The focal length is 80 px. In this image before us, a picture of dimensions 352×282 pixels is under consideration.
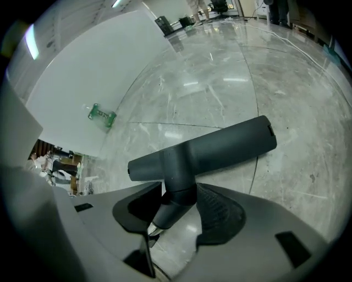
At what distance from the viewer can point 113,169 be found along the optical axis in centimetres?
26.1

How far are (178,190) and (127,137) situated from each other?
260 millimetres

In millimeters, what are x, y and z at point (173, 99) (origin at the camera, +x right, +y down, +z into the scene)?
(-11, -113, 209)

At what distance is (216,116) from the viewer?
14.0 cm

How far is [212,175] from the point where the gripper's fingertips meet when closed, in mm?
59

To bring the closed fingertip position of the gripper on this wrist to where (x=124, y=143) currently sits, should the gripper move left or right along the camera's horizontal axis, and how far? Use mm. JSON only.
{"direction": "left", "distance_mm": 184}

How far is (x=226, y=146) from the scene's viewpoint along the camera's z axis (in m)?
0.09

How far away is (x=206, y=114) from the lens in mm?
150

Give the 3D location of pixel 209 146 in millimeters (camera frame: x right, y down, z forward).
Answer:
(39, 7, 98)

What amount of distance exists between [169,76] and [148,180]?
34.7 cm

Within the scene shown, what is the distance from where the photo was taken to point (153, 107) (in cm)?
24.4

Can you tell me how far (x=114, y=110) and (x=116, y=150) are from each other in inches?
13.64

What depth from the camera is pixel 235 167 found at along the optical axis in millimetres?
103

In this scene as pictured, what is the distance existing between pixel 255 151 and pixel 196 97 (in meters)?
0.16

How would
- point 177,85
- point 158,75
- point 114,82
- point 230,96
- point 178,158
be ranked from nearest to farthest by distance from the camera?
1. point 178,158
2. point 230,96
3. point 177,85
4. point 158,75
5. point 114,82

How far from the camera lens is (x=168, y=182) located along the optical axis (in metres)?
0.09

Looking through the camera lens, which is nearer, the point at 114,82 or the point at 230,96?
the point at 230,96

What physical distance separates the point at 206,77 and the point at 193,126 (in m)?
0.15

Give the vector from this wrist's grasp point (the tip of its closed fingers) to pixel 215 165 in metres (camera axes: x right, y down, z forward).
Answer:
(0.054, -0.023, -0.009)

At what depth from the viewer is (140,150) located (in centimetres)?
21.0

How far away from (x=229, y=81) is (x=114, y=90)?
632 mm

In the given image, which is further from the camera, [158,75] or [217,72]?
[158,75]

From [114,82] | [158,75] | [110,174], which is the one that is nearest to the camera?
[110,174]

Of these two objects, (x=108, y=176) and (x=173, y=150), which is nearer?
(x=173, y=150)

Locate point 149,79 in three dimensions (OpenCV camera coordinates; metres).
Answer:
(-0.154, -0.325, 0.364)

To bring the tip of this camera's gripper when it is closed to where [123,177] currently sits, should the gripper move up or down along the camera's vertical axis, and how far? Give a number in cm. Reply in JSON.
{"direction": "down", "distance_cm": 6.0}

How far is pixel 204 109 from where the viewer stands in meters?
0.16
